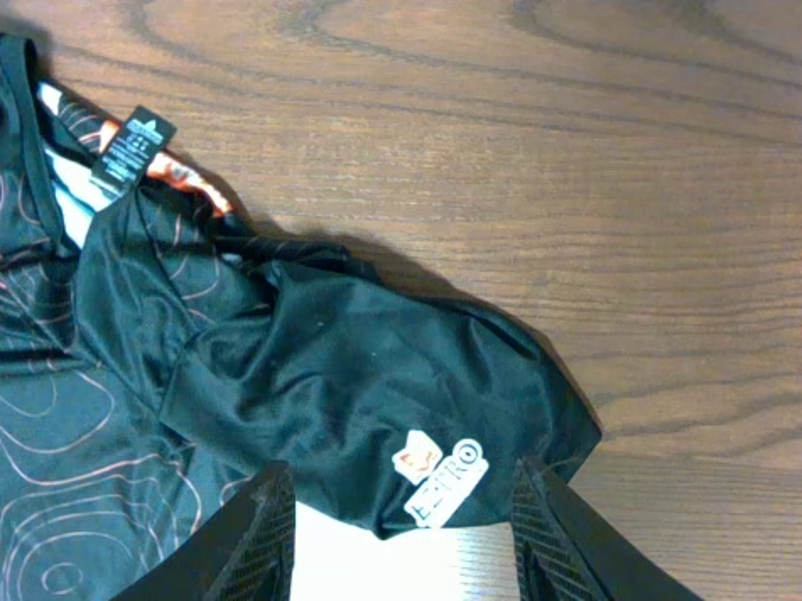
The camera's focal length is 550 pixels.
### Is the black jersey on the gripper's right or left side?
left

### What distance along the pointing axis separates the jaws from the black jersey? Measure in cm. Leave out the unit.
22.6

